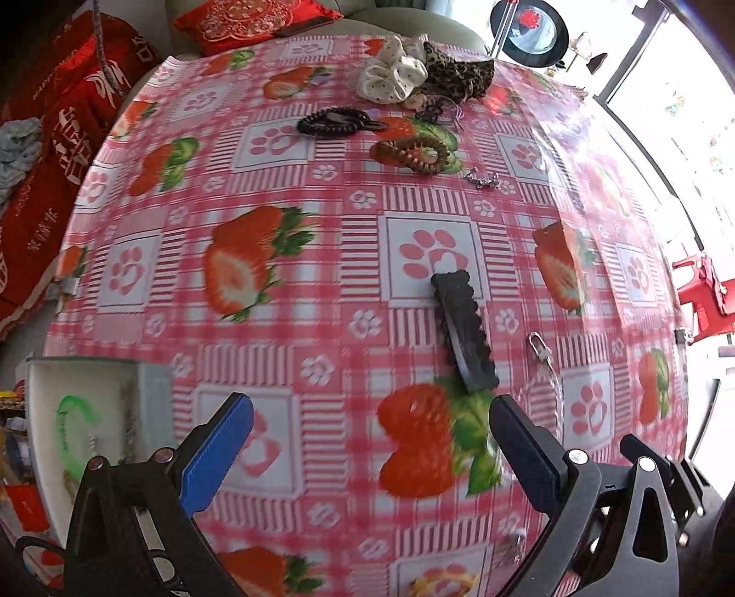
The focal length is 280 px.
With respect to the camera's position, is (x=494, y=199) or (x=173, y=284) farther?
(x=494, y=199)

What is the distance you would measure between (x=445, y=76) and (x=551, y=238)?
0.689ft

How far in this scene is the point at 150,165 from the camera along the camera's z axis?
0.668 ft

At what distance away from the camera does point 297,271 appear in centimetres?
18.0

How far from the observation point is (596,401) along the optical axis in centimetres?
16.8

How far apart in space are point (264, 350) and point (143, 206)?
0.646ft

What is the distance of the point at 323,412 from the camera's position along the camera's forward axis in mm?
160

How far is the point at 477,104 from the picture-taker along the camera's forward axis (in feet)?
0.816

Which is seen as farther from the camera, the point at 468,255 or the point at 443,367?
the point at 468,255

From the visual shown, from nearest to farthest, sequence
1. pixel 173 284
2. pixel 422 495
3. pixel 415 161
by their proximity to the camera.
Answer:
pixel 422 495
pixel 173 284
pixel 415 161

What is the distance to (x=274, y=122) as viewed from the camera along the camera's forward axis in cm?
22.0

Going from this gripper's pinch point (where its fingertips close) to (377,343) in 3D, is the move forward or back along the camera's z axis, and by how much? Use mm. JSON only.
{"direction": "forward", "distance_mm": 42}

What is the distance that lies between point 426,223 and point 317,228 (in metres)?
0.078

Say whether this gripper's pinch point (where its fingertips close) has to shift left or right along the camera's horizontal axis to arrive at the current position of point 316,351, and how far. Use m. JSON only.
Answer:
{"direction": "left", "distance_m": 0.032}

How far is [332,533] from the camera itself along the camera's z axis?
0.456 ft

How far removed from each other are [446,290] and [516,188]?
0.135 meters

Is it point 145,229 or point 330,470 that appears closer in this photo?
point 330,470

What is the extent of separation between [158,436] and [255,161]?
0.223m

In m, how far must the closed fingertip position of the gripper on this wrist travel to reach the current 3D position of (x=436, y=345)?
0.062

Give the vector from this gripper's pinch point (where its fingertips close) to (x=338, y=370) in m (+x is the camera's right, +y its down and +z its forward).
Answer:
(-0.019, -0.001, 0.036)

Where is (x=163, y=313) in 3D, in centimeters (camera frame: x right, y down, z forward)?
(-15.2, 0.0, 16.8)

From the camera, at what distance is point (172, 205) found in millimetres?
191

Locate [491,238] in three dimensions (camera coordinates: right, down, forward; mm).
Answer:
(92, -58, 197)

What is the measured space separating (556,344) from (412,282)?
0.394ft

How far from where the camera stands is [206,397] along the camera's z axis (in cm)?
15.6

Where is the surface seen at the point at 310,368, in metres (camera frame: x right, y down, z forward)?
(-0.036, 0.033, 0.166)

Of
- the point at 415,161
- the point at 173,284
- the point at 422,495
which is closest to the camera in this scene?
the point at 422,495
